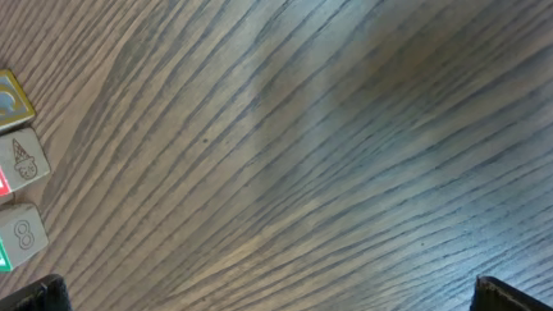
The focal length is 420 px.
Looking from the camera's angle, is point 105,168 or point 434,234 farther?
point 105,168

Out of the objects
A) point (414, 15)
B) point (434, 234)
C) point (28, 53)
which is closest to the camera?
point (414, 15)

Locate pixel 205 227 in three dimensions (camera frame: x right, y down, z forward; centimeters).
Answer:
(-4.0, 4.0, 23.2)

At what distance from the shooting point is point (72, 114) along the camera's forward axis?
0.753 feet

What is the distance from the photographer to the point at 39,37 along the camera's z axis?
0.713ft

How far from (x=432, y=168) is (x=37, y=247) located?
243 millimetres

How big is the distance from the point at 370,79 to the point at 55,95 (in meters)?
0.171

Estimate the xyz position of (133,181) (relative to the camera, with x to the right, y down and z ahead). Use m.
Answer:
(-0.081, 0.015, 0.235)

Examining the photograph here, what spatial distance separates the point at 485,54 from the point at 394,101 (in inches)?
1.54

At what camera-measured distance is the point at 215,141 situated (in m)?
0.211

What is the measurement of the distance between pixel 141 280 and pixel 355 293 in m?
0.133

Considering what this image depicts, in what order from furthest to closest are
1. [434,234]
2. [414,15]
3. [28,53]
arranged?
[28,53]
[434,234]
[414,15]

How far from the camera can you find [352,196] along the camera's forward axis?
20.2cm

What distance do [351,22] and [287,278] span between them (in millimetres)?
138

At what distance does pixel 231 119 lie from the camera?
0.204 meters

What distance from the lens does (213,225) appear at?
0.231 meters

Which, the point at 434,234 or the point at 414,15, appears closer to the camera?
the point at 414,15

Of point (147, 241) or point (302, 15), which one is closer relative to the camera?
point (302, 15)

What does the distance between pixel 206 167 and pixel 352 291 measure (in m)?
0.101

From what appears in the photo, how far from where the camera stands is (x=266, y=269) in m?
0.231

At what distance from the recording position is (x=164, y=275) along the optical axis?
254mm

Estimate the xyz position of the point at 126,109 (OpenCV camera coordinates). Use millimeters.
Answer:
(-80, -25, 219)

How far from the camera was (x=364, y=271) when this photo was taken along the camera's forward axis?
0.215 metres
